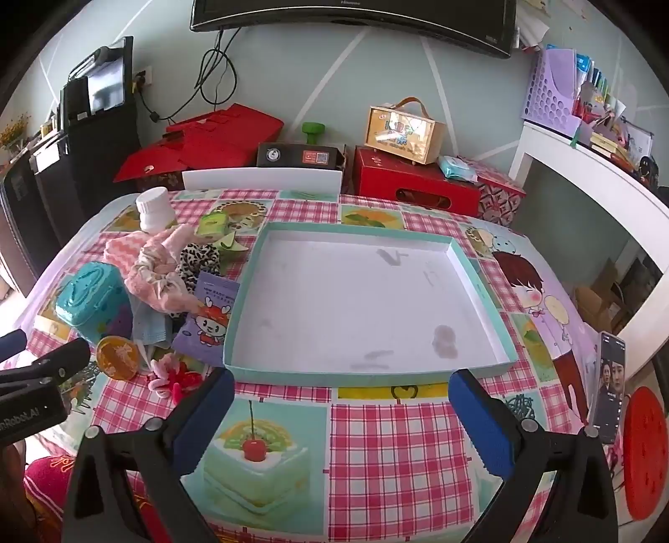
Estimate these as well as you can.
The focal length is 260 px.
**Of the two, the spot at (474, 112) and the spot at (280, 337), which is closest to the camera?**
The spot at (280, 337).

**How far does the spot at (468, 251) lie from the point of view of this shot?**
Around 41.8 cm.

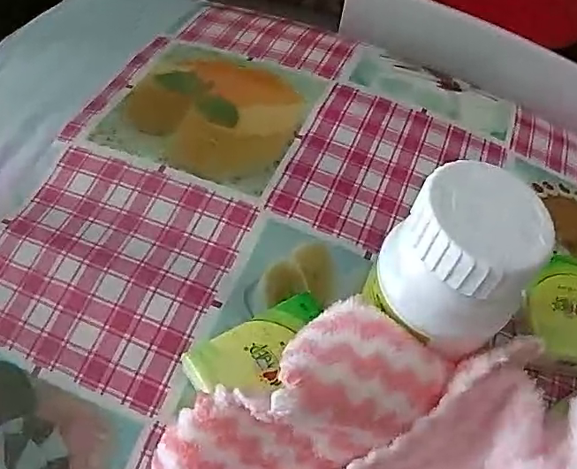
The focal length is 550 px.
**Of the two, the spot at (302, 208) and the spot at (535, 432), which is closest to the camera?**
The spot at (535, 432).

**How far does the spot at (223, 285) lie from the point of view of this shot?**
Around 26.7 cm.

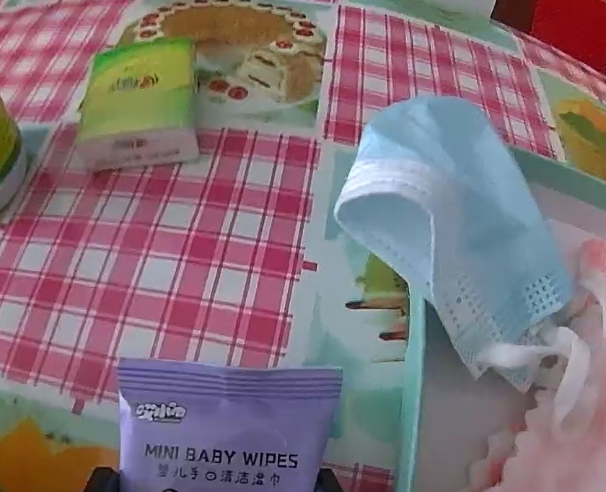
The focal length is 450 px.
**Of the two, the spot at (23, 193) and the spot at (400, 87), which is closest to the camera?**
The spot at (23, 193).

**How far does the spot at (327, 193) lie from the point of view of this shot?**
Around 13.9 cm.

